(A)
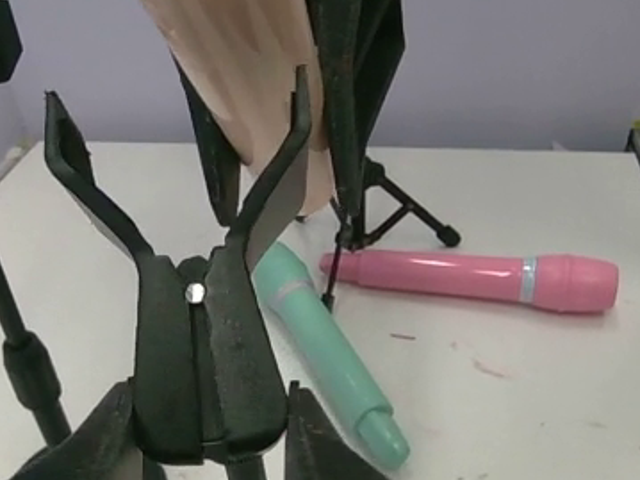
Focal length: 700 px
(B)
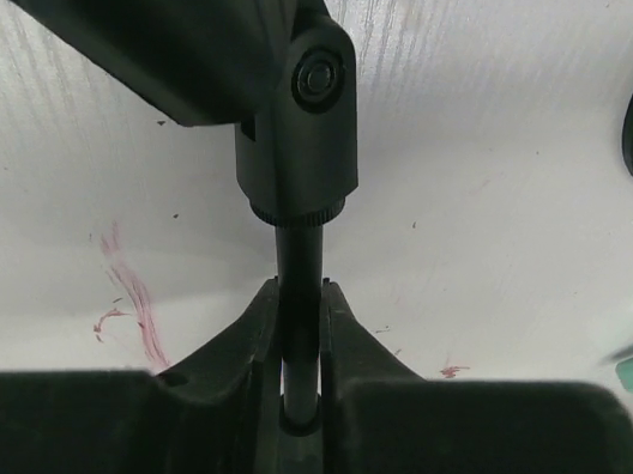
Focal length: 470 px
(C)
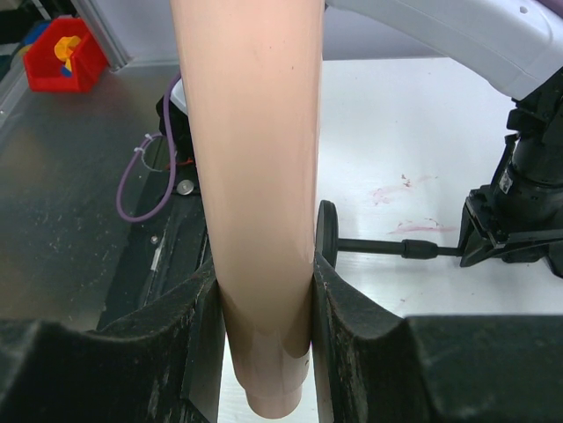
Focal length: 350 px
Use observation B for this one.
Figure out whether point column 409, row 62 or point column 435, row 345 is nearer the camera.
point column 409, row 62
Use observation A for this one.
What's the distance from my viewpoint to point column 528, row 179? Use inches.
29.6
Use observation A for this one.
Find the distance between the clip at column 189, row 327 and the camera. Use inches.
5.2
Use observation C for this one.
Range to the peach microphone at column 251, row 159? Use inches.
3.1
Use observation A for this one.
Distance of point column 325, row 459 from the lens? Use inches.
3.9
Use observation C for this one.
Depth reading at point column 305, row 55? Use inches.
2.9
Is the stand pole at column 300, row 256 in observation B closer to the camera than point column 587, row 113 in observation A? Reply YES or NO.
YES
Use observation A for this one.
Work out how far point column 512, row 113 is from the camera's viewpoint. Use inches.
32.8
